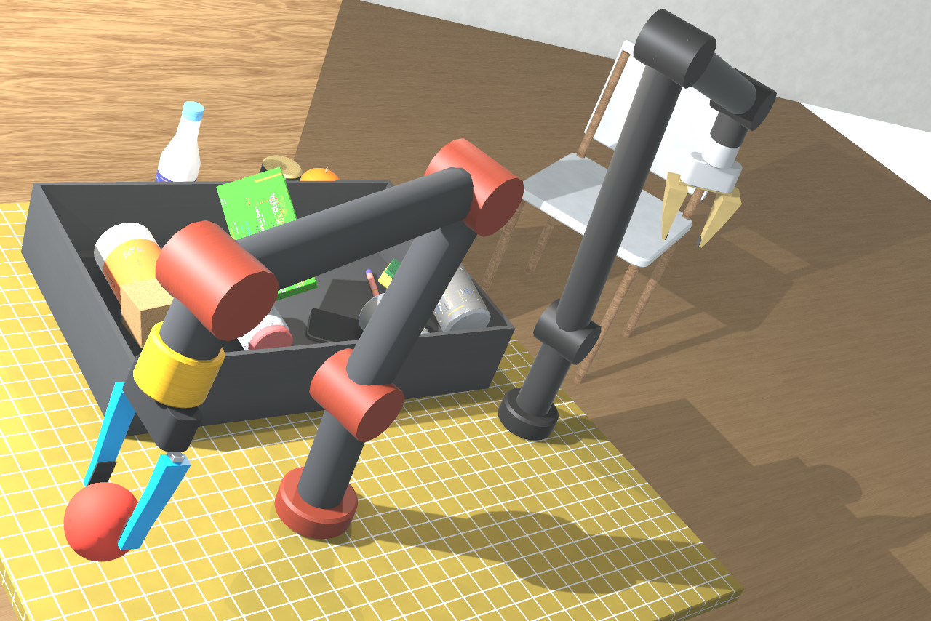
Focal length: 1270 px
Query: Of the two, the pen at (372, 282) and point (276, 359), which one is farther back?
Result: pen at (372, 282)
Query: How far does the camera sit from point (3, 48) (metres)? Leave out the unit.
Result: 2.08
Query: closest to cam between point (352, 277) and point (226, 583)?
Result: point (226, 583)
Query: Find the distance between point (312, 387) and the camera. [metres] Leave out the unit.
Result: 1.51
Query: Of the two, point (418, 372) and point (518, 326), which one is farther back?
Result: point (518, 326)
